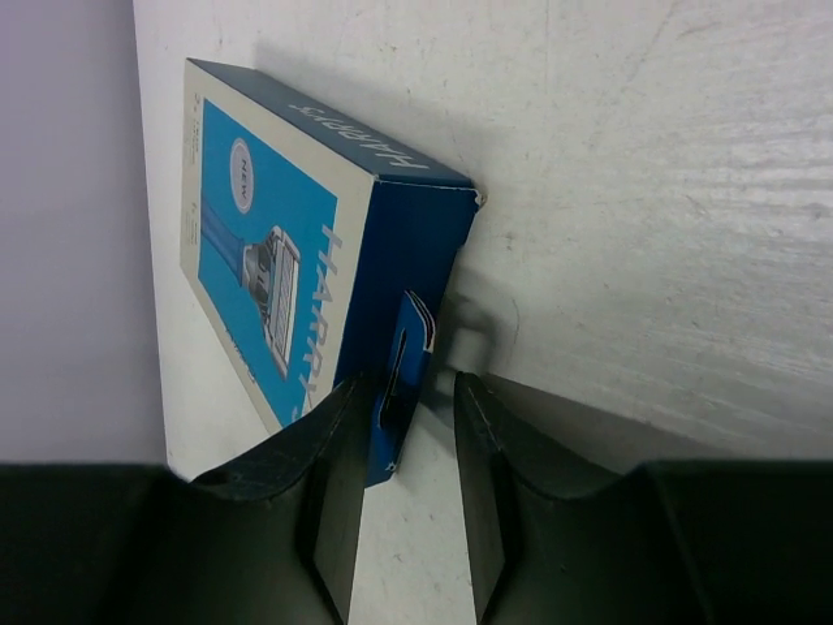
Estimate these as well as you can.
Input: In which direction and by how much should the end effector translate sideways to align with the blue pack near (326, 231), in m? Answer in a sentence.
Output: With respect to the gripper tips, the lateral displacement of the blue pack near (326, 231) is 0.022 m left.
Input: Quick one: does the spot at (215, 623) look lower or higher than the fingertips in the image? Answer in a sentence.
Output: The spot at (215, 623) is lower in the image.
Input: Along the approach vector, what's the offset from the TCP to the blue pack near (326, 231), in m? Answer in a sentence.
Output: Looking down the gripper's axis, the fingertips are behind the blue pack near (326, 231) by 0.029 m.
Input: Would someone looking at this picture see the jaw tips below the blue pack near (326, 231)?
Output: Yes.
